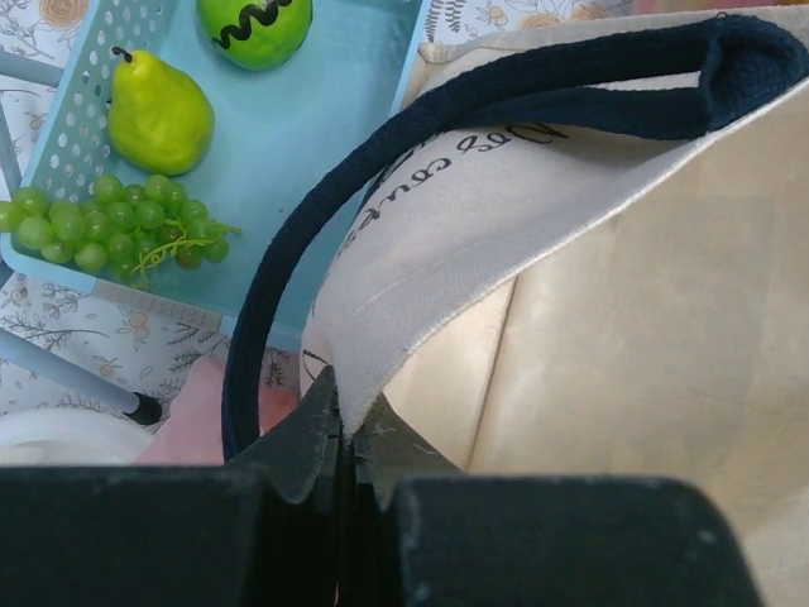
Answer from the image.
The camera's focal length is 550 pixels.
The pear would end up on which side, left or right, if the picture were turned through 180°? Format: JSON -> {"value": "right"}
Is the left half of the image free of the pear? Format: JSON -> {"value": "no"}
